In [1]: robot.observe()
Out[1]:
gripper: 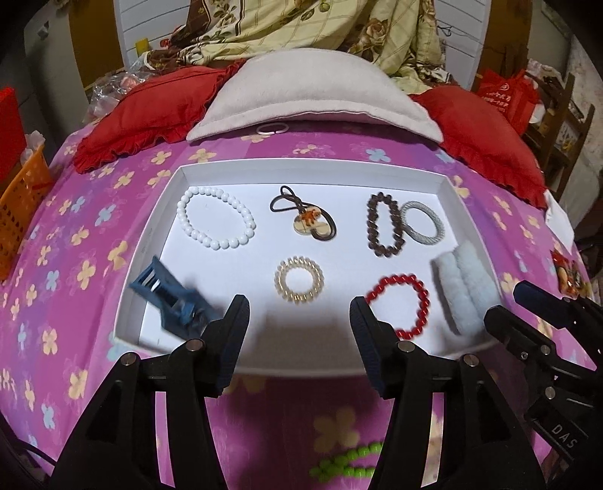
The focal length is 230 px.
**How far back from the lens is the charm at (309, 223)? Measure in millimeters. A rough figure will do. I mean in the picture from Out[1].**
227

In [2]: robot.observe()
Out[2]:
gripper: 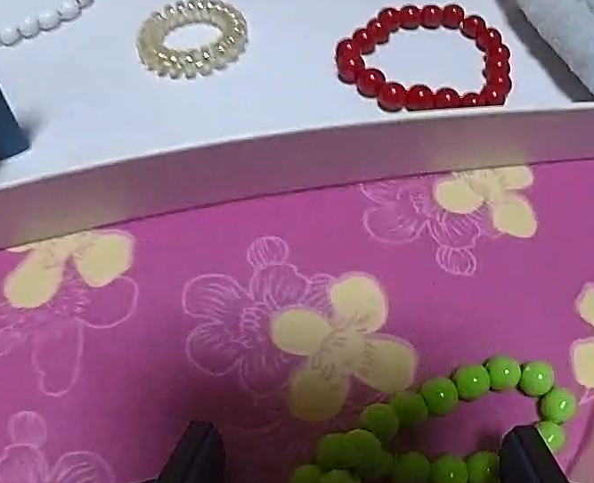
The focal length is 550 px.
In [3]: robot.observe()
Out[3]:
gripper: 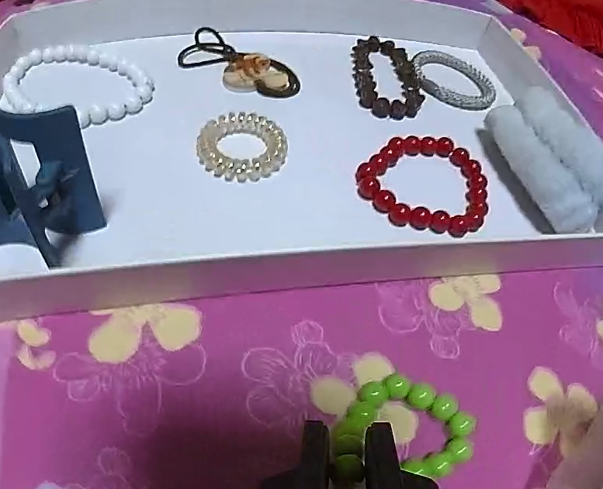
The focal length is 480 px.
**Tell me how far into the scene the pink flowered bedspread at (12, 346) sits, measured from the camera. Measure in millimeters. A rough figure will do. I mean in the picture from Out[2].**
140

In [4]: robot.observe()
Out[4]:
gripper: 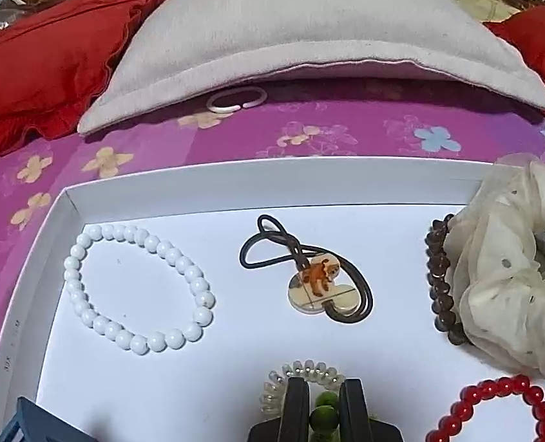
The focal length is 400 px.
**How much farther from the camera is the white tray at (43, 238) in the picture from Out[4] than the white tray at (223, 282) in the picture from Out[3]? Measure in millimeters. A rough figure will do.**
42

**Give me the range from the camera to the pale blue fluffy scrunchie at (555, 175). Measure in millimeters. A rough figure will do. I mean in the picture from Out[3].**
206

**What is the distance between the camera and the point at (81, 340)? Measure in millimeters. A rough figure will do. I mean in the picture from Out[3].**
160

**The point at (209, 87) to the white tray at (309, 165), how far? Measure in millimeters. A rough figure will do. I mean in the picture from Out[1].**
273

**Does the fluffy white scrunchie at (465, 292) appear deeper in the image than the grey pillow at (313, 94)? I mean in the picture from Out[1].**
no

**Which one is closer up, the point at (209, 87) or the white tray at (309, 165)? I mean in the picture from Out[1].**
white tray at (309, 165)

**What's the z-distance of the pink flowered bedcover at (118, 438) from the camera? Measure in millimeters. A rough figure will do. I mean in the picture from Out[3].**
141

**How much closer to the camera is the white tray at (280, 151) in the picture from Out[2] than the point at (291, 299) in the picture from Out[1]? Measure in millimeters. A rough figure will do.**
46

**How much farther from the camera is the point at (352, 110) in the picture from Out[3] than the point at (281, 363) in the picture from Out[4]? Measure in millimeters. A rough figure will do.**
81

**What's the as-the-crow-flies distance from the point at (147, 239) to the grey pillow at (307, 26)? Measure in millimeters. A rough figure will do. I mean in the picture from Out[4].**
212

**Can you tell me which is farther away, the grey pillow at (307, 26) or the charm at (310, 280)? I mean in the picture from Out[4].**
grey pillow

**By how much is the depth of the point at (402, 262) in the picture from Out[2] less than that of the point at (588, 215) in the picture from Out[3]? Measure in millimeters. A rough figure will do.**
48

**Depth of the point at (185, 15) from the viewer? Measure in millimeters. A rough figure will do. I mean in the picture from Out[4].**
322

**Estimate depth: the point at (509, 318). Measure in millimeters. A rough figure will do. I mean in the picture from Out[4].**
142

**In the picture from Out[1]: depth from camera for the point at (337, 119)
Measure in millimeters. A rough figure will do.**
344

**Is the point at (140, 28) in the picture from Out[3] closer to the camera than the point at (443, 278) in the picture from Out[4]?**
no

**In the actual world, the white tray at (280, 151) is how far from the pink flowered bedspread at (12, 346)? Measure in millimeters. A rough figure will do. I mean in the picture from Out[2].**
93

